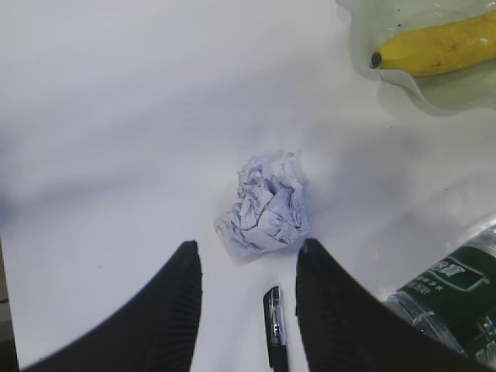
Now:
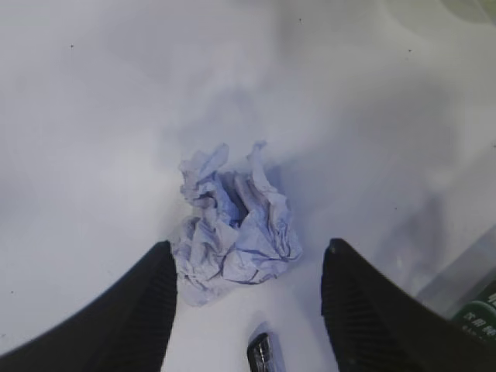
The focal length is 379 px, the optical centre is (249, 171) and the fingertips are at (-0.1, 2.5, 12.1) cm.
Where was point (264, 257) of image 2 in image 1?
[284, 220]
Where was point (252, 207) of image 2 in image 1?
[281, 188]
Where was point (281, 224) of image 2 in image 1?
[297, 205]
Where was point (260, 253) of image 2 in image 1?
[282, 217]
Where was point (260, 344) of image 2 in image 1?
[273, 292]
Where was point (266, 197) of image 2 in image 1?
[290, 184]
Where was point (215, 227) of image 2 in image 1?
[257, 195]
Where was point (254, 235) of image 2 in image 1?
[280, 204]
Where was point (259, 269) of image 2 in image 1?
[280, 228]
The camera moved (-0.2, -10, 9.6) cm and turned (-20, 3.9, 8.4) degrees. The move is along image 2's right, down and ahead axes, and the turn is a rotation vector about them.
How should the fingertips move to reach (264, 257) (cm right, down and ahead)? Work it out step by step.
Match in image 1: (284, 220)
Lens distortion: small
Corrected for the turn = (284, 220) rotated by (20, -3.9, -8.4) degrees = (255, 83)
Disparity in y = 83 - 257 = -174 px
Pixels from centre = 83 - 171 = -88 px
Depth = (focal length · move down - pixels from centre · move ahead) / disparity = (379 · (-10) - (-88) · 9.6) / (-174) = (-3790 - (-844.8)) / (-174) = -2945.2 / (-174) = 16.9 cm
Right of the camera = (x - centre x) · depth / focal length = (264 - 249) · 16.9 / 379 = 0.7 cm
Down from the camera = (y - centre y) · depth / focal length = (257 - 171) · 16.9 / 379 = 3.8 cm
From the fingertips = (right, down, depth) - fingertips = (0.7, 3.8, 16.9) - (-0.1, 2.5, 12.1) = (0.8, 1.3, 4.8) cm
Is that point where the fingertips would close? no
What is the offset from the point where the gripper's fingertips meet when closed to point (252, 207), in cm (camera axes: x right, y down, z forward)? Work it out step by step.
Match in image 1: (281, 188)
Lens distortion: small
Corrected for the turn = (281, 188) rotated by (20, -3.9, -8.4) degrees = (248, 49)
Disparity in y = 49 - 207 = -158 px
Pixels from centre = 49 - 171 = -122 px
Depth = (focal length · move down - pixels from centre · move ahead) / disparity = (379 · (-10) - (-122) · 9.6) / (-158) = (-3790 - (-1171.2)) / (-158) = -2618.8 / (-158) = 16.6 cm
Right of the camera = (x - centre x) · depth / focal length = (252 - 249) · 16.6 / 379 = 0.1 cm
Down from the camera = (y - centre y) · depth / focal length = (207 - 171) · 16.6 / 379 = 1.6 cm
From the fingertips = (right, down, depth) - fingertips = (0.1, 1.6, 16.6) - (-0.1, 2.5, 12.1) = (0.2, -0.9, 4.5) cm
Is that point where the fingertips would close? no
